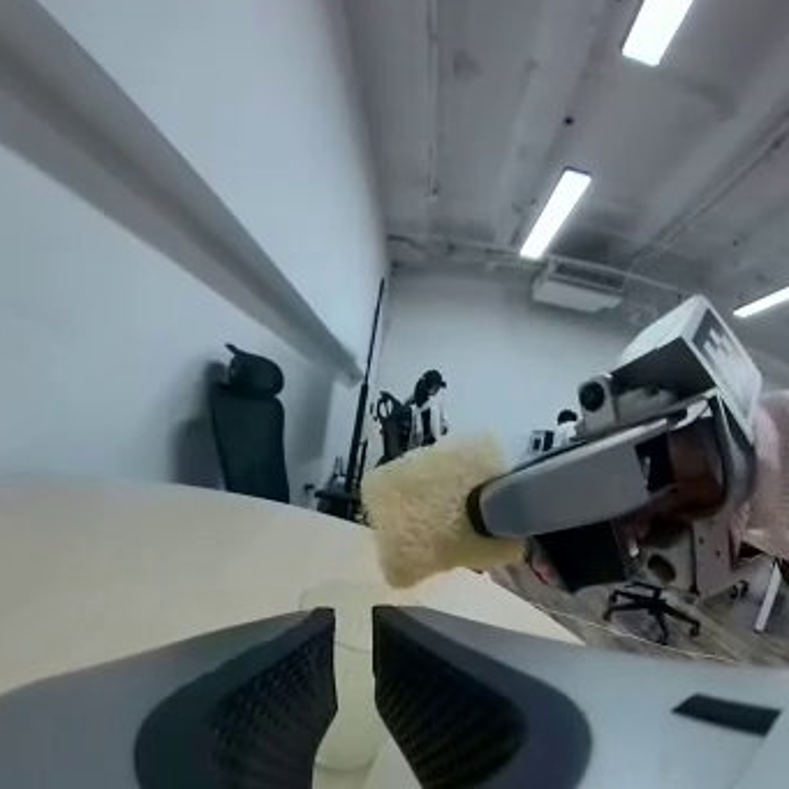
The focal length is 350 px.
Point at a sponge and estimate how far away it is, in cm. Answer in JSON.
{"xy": [413, 496], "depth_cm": 15.0}
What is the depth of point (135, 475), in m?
0.928
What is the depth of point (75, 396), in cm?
67.6
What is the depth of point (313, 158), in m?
1.308
